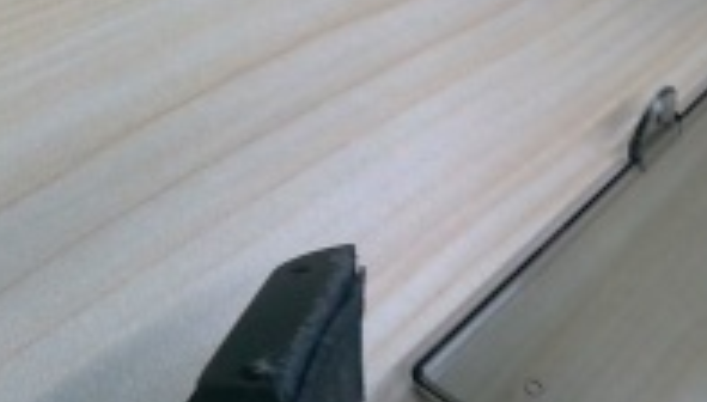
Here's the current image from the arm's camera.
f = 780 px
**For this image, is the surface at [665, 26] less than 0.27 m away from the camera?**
yes

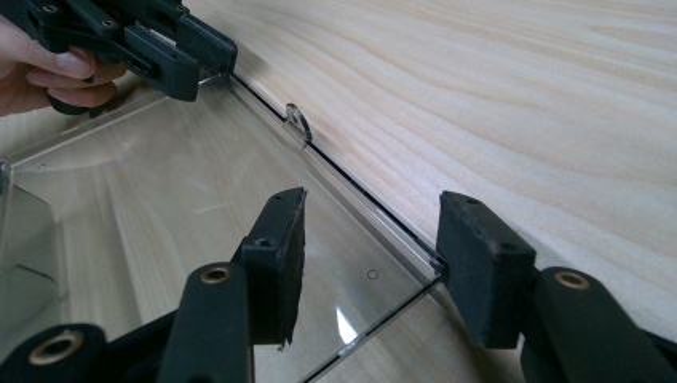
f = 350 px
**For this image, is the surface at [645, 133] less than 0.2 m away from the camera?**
yes

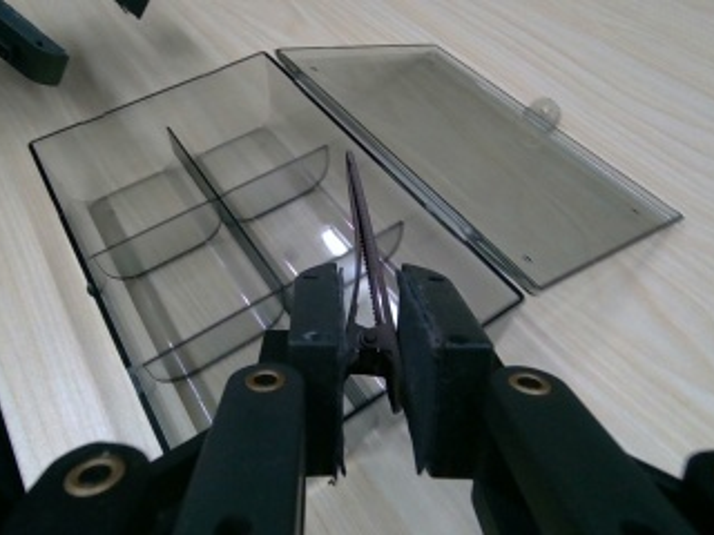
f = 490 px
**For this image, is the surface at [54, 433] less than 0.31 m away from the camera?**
yes

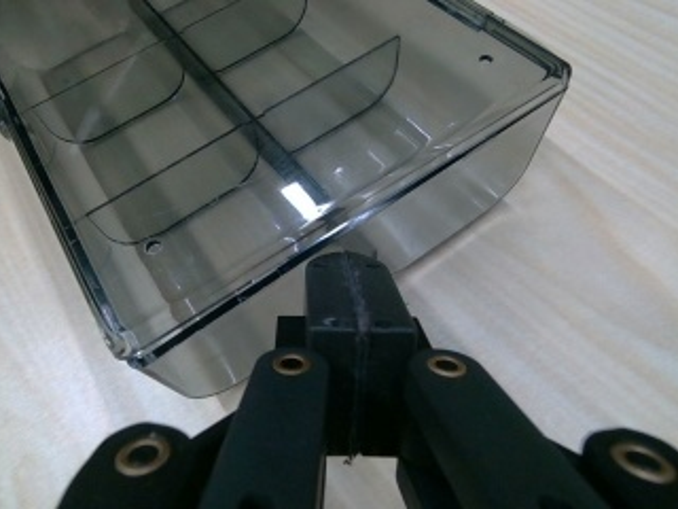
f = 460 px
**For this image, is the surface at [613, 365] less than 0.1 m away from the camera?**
no

